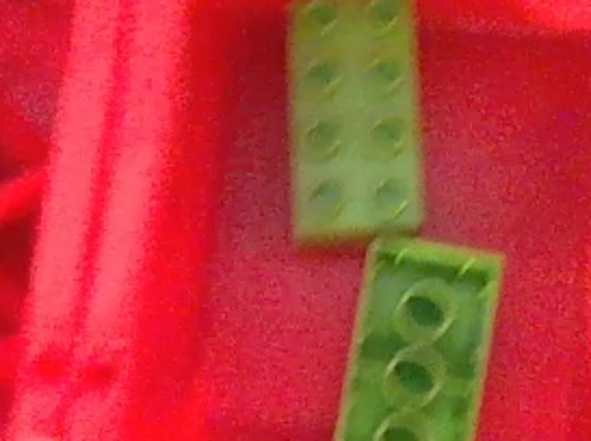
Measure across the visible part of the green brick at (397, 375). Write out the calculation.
Actual size: about 3.2 cm
Edge pixels: (348, 367), (480, 390)
Size in pixels = sqrt((480 - 348)^2 + (390 - 367)^2) = 134 px
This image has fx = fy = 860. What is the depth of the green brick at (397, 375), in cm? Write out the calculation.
Depth = focal length * actual size / size in pixels = 860 * 3.2 / 134 = 20.5 cm
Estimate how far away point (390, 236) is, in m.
0.216
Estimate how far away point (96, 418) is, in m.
0.153
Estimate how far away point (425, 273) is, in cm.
21.0
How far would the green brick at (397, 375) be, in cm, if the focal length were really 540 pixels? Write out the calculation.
Depth = focal length * actual size / size in pixels = 540 * 3.2 / 134 = 12.9 cm
